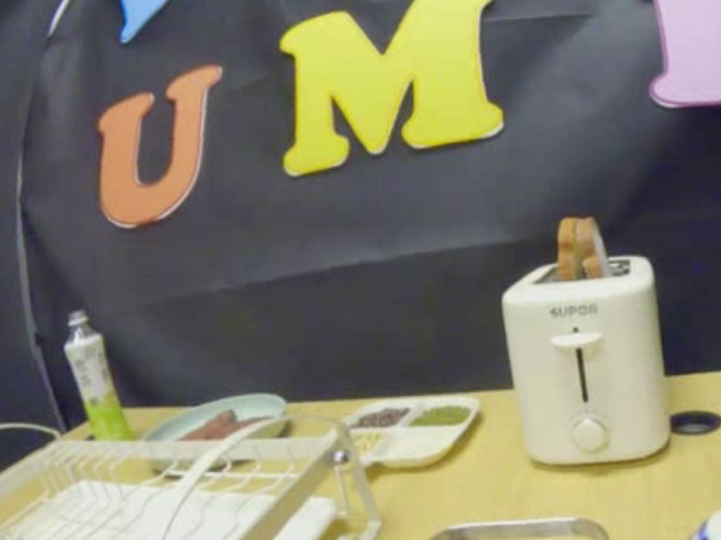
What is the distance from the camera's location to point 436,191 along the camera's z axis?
803mm

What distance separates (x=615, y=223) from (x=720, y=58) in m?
0.321

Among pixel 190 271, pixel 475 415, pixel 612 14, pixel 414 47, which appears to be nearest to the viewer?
pixel 475 415

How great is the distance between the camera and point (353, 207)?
33.72 inches

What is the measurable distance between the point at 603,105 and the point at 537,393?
51.4 centimetres

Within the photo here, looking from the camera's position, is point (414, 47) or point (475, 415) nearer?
point (475, 415)

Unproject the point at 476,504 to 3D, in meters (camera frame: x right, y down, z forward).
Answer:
(0.077, 0.201, 0.384)

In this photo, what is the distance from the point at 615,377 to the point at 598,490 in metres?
0.099

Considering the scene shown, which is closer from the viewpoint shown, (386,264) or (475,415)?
(475,415)

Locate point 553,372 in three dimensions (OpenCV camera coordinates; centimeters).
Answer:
(14.3, 8.8, 39.3)

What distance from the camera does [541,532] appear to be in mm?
196

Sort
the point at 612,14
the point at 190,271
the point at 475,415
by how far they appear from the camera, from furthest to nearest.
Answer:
the point at 190,271, the point at 612,14, the point at 475,415

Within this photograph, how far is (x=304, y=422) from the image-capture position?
28.62 inches

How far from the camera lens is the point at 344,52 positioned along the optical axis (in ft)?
2.855

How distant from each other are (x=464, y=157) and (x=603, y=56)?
0.258 meters

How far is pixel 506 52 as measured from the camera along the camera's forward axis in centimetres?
76.3

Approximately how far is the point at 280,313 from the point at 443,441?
0.460 metres

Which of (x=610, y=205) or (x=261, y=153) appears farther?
(x=261, y=153)

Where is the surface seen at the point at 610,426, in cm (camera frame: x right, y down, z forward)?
(18.4, 13.5, 37.3)

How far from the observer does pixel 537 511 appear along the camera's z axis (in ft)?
1.130

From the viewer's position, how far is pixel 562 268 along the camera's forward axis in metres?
0.456

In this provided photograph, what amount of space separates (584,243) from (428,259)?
370 mm

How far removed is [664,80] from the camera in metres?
0.658
